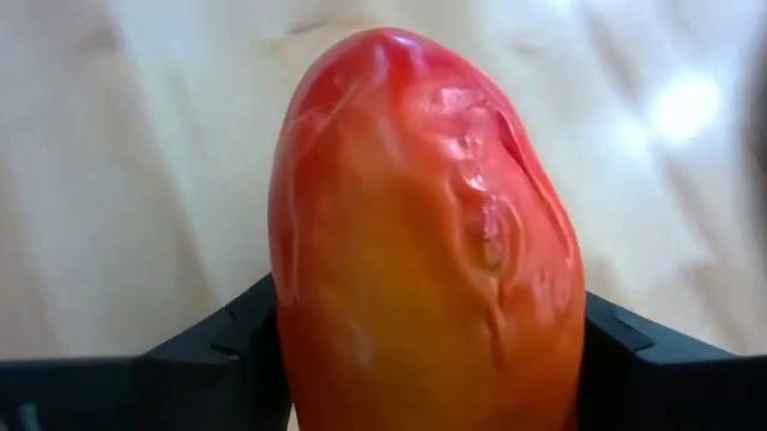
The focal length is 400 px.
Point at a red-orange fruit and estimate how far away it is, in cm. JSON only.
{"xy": [420, 240], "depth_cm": 6.2}
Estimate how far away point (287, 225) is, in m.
0.070
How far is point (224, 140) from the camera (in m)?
0.137
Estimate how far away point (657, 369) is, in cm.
5.8
